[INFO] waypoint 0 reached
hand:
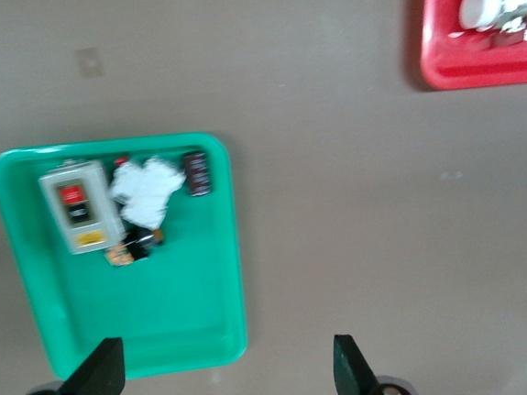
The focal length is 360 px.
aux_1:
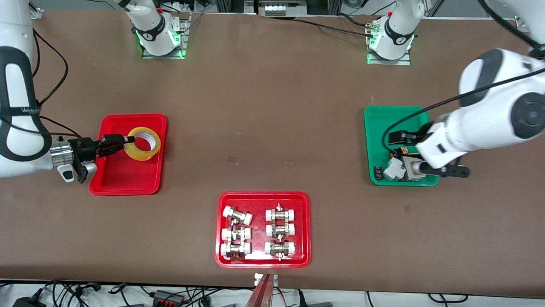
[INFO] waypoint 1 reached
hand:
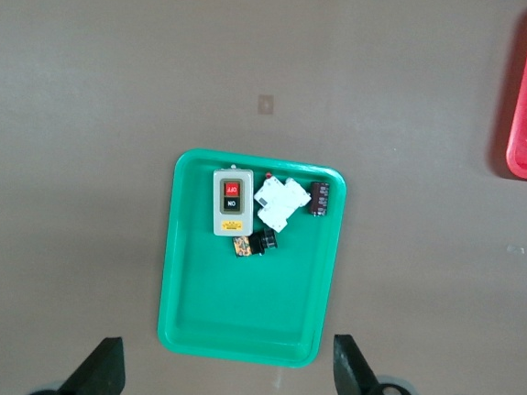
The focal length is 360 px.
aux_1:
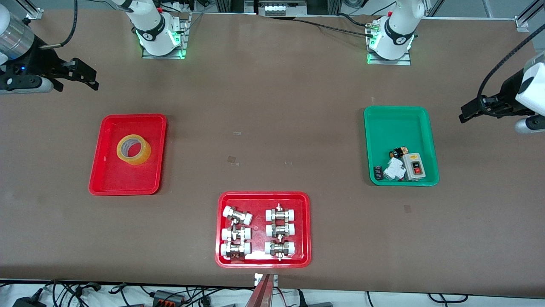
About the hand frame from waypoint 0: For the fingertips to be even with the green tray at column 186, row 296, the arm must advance 32.7 centimeters.
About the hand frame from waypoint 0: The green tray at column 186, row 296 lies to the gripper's left.
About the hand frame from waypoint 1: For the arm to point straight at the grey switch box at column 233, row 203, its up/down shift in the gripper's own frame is 3.7 centimeters up.
